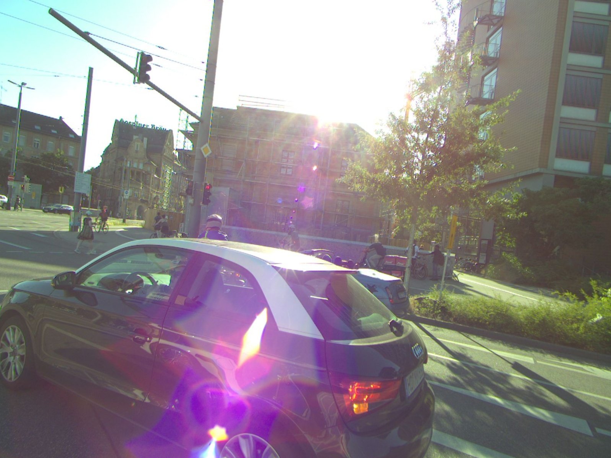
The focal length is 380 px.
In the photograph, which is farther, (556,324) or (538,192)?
(538,192)

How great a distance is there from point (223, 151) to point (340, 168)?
1228 cm

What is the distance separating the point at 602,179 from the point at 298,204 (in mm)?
23341

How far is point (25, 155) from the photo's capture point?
251 ft

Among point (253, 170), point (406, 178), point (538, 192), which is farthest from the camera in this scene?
point (253, 170)

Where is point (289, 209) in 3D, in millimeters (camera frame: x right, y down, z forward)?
(-1980, -2164, 44208)

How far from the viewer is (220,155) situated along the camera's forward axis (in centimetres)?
3863

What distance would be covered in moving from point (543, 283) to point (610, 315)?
16.9 meters

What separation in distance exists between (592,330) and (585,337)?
740 mm

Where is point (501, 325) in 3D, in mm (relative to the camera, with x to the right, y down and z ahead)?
(4511, 2163, 8954)

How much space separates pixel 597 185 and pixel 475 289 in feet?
43.5

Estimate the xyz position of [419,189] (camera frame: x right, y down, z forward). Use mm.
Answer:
(2945, -977, 9981)

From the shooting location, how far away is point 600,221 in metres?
23.1

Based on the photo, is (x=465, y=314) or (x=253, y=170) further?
(x=253, y=170)

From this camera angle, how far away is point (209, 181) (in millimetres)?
23160

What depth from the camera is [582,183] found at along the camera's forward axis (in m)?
24.6

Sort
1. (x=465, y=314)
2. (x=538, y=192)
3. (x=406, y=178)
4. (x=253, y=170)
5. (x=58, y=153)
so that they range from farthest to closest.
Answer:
(x=58, y=153)
(x=253, y=170)
(x=538, y=192)
(x=406, y=178)
(x=465, y=314)

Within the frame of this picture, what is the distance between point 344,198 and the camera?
3907 cm

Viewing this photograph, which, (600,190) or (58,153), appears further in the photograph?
(58,153)

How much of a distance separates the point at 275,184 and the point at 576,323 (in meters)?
30.4

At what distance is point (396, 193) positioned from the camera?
9860 mm

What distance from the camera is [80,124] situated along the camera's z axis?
79.0 feet

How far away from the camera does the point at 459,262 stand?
34.6 m
